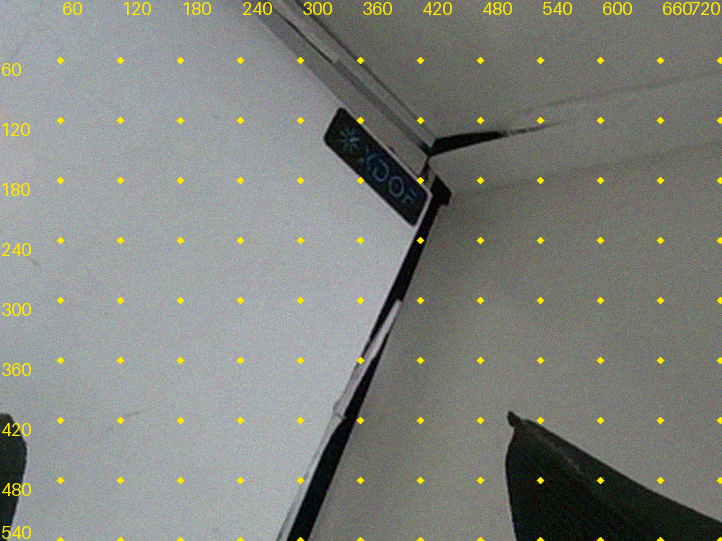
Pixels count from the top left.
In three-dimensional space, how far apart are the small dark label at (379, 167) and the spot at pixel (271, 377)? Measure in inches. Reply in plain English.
Looks like 7.5 inches.
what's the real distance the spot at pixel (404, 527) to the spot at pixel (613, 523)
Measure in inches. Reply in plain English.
Straight line: 19.4 inches.
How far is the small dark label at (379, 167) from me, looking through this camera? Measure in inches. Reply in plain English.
Roughly 25.4 inches.
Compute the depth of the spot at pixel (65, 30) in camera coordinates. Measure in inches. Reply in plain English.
Somewhere near 19.1 inches.
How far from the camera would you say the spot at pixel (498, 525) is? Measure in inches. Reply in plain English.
About 20.4 inches.
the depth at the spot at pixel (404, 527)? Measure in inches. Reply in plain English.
22.4 inches.
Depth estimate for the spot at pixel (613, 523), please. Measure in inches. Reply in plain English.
About 3.9 inches.
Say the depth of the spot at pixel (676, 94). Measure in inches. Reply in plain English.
21.4 inches or so.
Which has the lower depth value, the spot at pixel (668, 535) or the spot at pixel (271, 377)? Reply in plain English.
The nearer one is the spot at pixel (668, 535).
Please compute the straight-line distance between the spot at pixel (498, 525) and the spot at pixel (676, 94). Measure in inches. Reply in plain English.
It's about 11.7 inches.
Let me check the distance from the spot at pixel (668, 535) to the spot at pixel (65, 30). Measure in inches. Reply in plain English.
Close to 18.8 inches.
